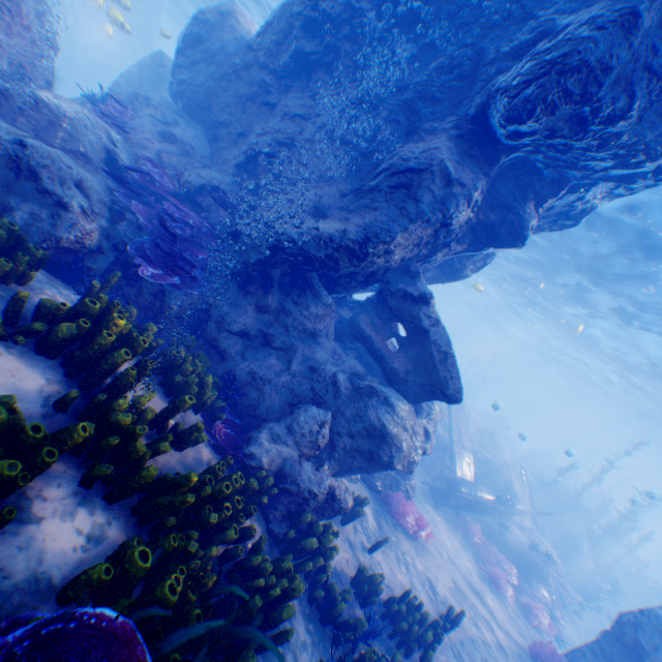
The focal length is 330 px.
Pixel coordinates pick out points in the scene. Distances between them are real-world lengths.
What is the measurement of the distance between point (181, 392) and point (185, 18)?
43.9 metres

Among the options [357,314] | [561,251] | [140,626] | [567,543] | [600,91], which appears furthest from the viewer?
[567,543]

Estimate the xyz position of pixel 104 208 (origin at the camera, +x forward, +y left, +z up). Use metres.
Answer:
(6.36, 4.34, 2.36)

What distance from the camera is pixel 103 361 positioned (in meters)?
3.70

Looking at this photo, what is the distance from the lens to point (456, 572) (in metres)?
10.4

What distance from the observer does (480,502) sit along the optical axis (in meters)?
15.2

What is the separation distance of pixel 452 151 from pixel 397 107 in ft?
6.65

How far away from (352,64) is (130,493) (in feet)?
31.5

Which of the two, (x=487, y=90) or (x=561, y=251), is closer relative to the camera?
(x=487, y=90)

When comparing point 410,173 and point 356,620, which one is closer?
point 356,620

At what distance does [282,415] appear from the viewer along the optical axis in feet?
21.8

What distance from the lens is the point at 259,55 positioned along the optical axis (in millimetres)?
9148

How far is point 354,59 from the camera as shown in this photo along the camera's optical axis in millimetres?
7965

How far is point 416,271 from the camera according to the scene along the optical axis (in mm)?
7859

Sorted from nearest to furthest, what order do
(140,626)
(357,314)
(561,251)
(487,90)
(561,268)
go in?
(140,626) < (487,90) < (357,314) < (561,251) < (561,268)

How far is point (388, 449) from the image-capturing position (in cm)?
703

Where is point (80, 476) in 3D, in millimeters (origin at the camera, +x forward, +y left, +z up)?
(3176, 2407, -1394)

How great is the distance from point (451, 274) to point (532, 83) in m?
6.16

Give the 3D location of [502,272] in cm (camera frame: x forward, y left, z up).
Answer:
(2775, -1435, 490)

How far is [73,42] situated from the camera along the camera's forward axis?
28359mm

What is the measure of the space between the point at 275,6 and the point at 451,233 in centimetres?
1992

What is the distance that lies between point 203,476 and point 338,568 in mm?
4108

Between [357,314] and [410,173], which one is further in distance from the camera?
[357,314]
